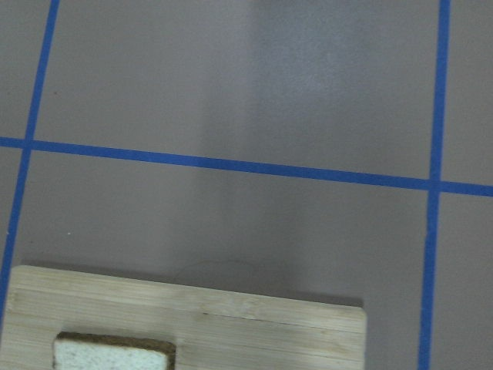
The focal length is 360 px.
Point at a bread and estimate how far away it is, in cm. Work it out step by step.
Location: (78, 351)
Edge pixels: (54, 351), (175, 351)
Size in pixels = 175 − 54 = 121 px
Real size ≈ 11.0 cm
Depth = focal length × real size / size in pixels = 360 × 11.0 / 121 = 32.7 cm
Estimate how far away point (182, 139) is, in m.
0.36
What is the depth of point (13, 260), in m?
0.36
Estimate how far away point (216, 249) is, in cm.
34.0
